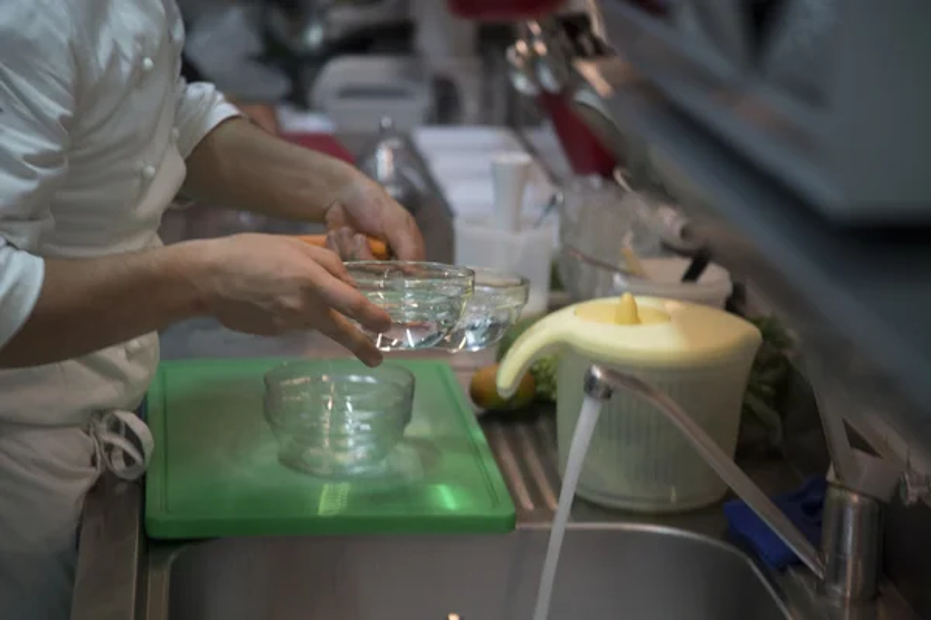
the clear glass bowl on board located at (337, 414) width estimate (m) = 0.11
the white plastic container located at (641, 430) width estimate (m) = 0.23
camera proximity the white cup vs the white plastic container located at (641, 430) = white plastic container
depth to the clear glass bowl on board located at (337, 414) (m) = 2.00
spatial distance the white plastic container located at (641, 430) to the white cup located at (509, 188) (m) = 0.56
